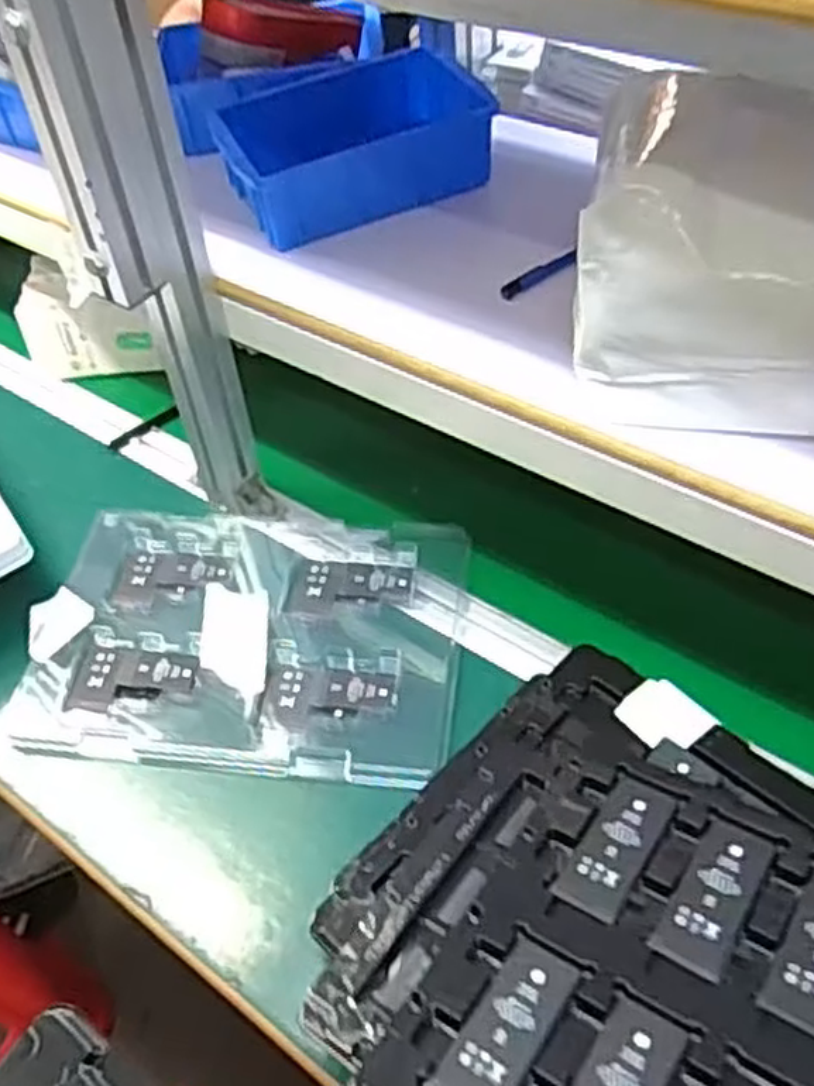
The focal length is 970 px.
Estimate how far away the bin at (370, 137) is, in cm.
76.4
